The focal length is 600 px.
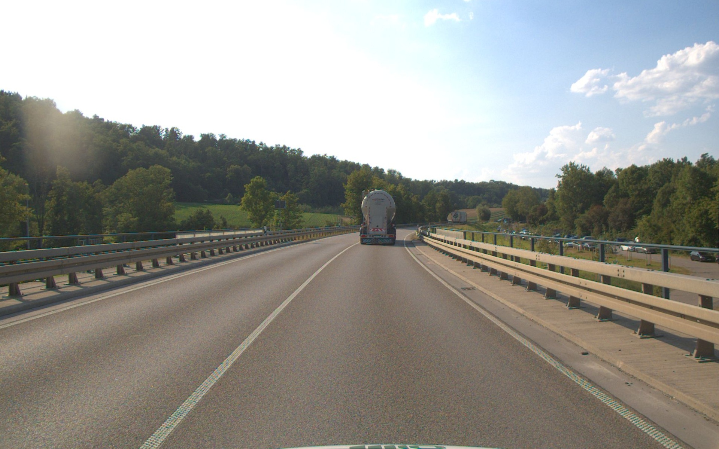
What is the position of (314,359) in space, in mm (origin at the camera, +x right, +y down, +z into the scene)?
(-579, 1515, 6937)

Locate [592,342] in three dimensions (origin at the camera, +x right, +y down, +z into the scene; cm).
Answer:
(288, 147, 763)

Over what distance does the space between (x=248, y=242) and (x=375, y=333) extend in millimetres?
23375

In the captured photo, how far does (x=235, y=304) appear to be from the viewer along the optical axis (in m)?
11.5

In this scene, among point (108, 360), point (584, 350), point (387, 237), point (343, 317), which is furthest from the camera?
point (387, 237)

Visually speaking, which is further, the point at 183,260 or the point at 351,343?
the point at 183,260

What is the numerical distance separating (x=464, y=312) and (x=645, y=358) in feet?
14.1

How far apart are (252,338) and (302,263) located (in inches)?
607

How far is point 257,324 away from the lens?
9.23m

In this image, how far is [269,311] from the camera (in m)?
10.6

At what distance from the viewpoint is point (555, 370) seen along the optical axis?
6484 mm

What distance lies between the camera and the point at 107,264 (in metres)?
14.8

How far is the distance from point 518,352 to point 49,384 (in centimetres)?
516

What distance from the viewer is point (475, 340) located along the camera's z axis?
26.9ft

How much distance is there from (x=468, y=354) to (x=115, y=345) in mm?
4345

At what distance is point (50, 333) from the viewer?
820cm

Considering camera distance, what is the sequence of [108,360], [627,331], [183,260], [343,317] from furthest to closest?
1. [183,260]
2. [343,317]
3. [627,331]
4. [108,360]

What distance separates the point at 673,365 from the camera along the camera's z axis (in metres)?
6.28

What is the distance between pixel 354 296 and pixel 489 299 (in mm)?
2849

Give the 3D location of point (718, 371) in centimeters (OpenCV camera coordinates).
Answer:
(347, 141, 594)

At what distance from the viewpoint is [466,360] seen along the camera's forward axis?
6.98m

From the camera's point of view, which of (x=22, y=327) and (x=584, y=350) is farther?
(x=22, y=327)
